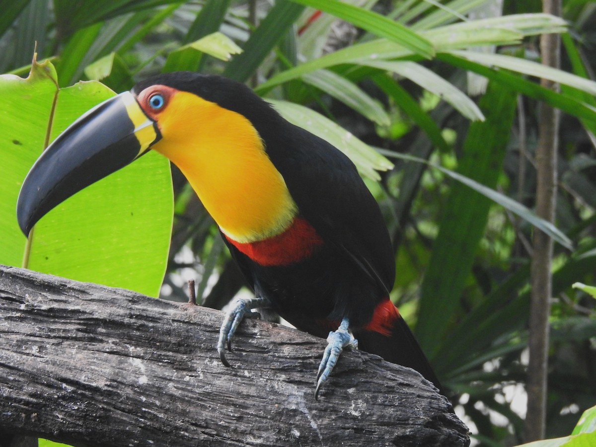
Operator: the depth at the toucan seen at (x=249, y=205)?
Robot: around 69.6 centimeters
